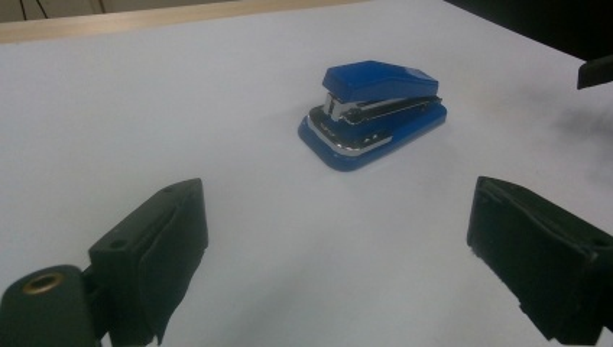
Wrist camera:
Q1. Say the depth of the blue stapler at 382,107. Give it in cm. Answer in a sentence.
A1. Along the camera's viewing axis, the blue stapler at 382,107 is 23 cm out.

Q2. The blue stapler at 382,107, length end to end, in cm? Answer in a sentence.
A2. Physically, the blue stapler at 382,107 is about 11 cm in length.

